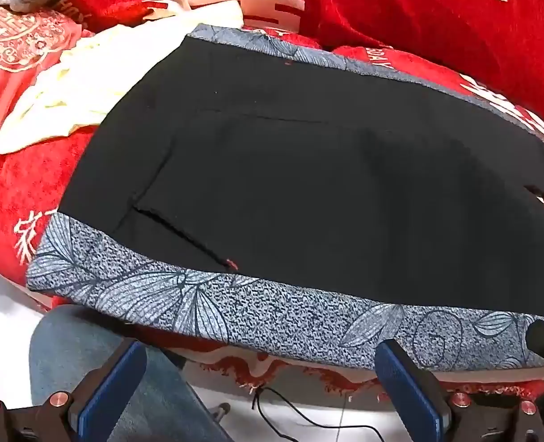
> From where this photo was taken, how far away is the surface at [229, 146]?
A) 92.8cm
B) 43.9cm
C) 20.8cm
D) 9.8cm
C
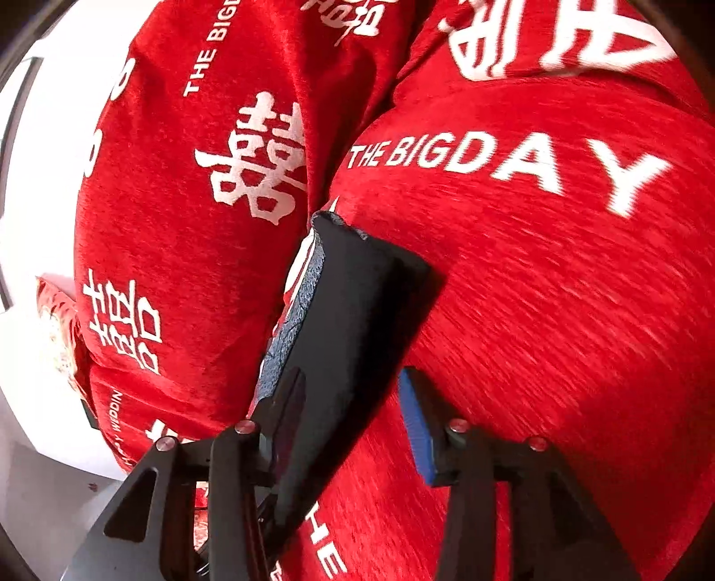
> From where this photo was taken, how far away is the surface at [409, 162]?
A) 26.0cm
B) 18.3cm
B
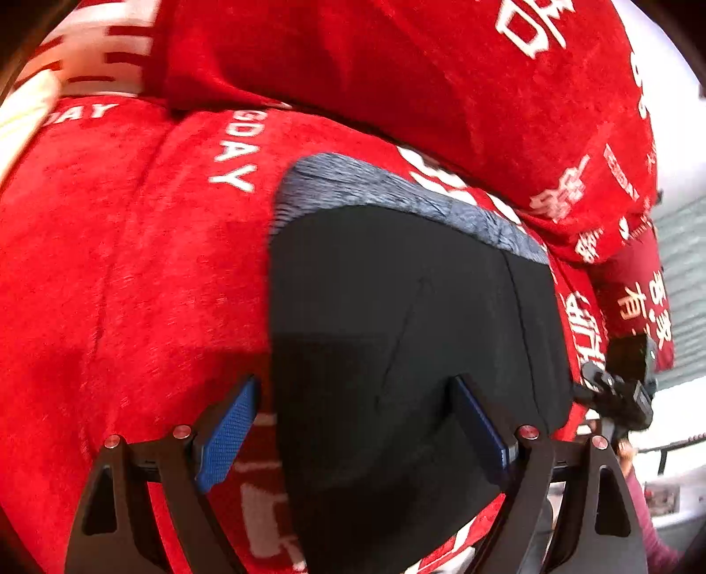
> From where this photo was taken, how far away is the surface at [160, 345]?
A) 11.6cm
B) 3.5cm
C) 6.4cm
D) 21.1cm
A
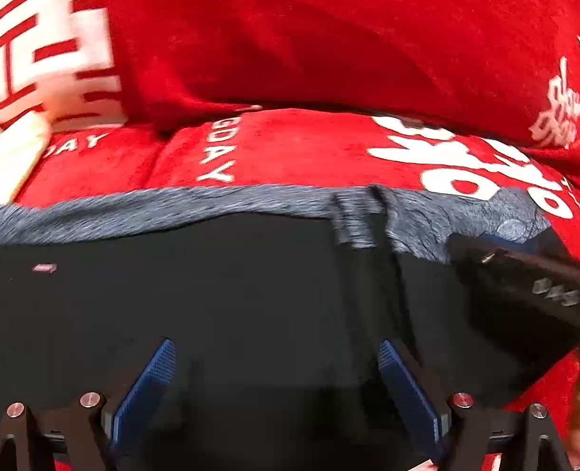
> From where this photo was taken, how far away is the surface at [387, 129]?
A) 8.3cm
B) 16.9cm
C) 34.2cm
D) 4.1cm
C
